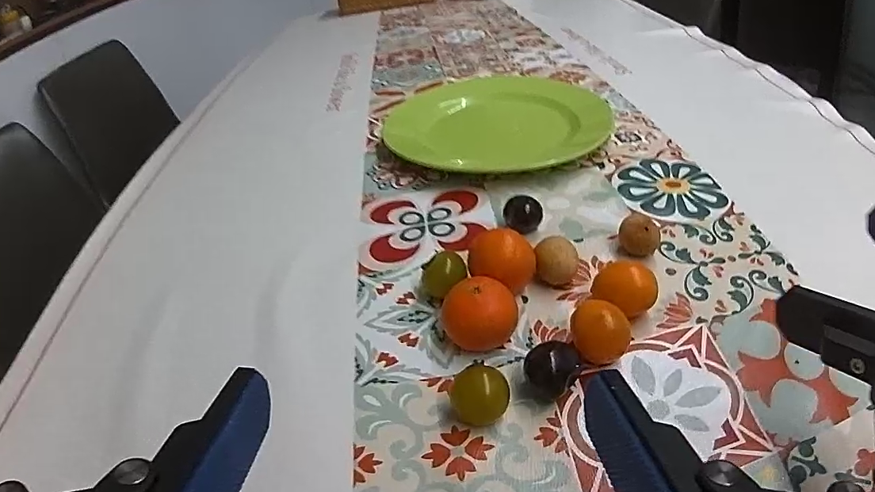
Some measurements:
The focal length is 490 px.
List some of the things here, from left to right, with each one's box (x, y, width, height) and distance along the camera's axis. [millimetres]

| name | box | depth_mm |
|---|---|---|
| dark gray chair | [38, 40, 141, 167] | 978 |
| green plate | [382, 76, 231, 98] | 462 |
| green tomato | [422, 251, 46, 49] | 278 |
| orange tomato | [441, 277, 77, 75] | 240 |
| green tomato | [449, 364, 61, 63] | 211 |
| orange tomato | [468, 227, 69, 67] | 267 |
| orange tomato | [570, 298, 62, 67] | 225 |
| orange tomato | [591, 261, 68, 58] | 245 |

